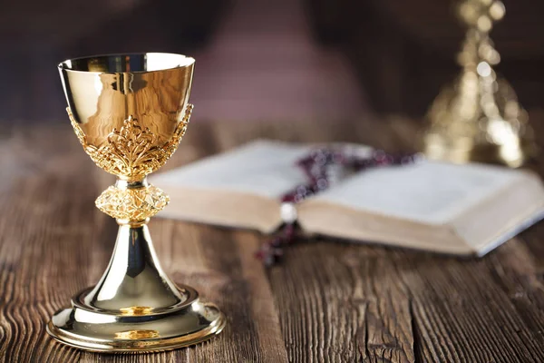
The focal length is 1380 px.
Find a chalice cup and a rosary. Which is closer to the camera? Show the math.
Chalice cup: at (131, 151), depth ≈ 97.4 cm
Rosary: at (318, 184), depth ≈ 134.0 cm
Depths: 97.4 < 134.0
Closer: chalice cup
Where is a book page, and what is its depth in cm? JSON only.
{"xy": [421, 191], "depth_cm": 130.9}
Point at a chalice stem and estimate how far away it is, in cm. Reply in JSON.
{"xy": [133, 277], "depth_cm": 100.8}
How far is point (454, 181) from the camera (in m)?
1.336
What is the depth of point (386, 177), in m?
1.369
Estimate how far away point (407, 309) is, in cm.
108.2
